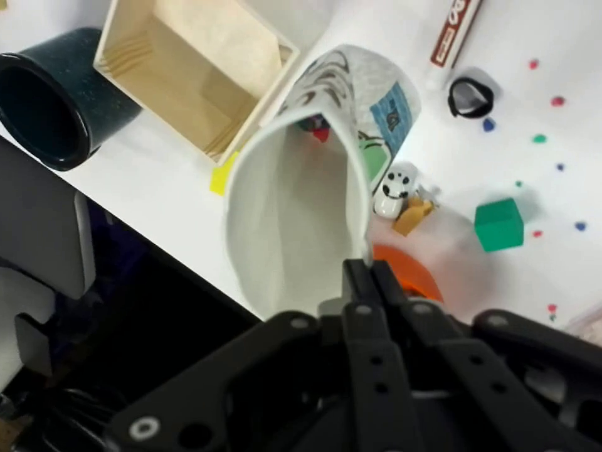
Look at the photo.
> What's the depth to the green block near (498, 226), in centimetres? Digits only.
37.2
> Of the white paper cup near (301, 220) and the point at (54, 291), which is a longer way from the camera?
point at (54, 291)
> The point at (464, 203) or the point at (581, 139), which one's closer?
point at (581, 139)
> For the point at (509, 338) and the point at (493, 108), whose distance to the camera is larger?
point at (493, 108)
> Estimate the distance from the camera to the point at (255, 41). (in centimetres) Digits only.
37.2
